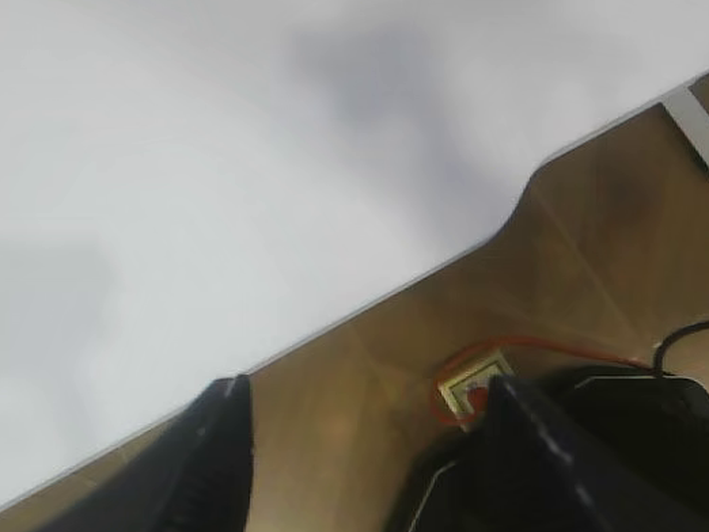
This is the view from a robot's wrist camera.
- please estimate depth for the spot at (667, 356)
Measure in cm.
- 114.1 centimetres.
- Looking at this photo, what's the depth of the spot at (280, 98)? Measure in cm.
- 38.8 centimetres.
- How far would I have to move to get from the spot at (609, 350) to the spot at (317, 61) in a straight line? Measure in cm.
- 90.9 centimetres.
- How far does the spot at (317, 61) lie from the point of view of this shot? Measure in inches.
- 15.6 inches.
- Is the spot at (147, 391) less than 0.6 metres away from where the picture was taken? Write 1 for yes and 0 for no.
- 1
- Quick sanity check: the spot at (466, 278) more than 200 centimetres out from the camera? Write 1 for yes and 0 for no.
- 0
